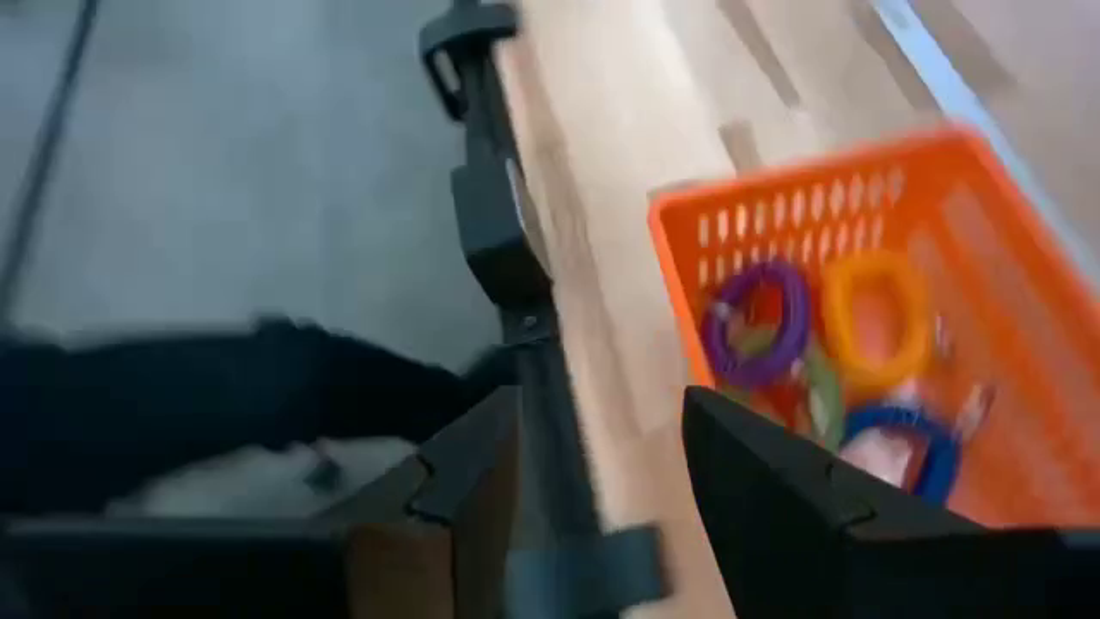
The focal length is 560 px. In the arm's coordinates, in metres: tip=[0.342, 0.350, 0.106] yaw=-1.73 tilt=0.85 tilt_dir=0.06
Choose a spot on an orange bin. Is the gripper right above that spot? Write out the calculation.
Orange bin: pixel (918, 196)
Where the gripper would land: (650, 495)
Error right in the image ≈ 0.107 m
Error up in the image ≈ 0.096 m
Image right, in the arm's axes = (cos(yaw), sin(yaw)) = (cos(-1.73), sin(-1.73)) = (-0.159, -0.987)
Image up, in the arm's axes = (-sin(yaw), cos(yaw)) = (0.987, -0.159)
Move = error right × image right + error up × image up = 0.107 × (-0.159, -0.987) + 0.096 × (0.987, -0.159) = (0.078, -0.121) m
New position = tip + move = (0.342, 0.350) + (0.078, -0.121) = (0.420, 0.229) m
Length of the move = √(0.078² + (-0.121)²) = 0.144 m
Lined up (within 0.02 m)? 0.144 ≥ 0.02, so no
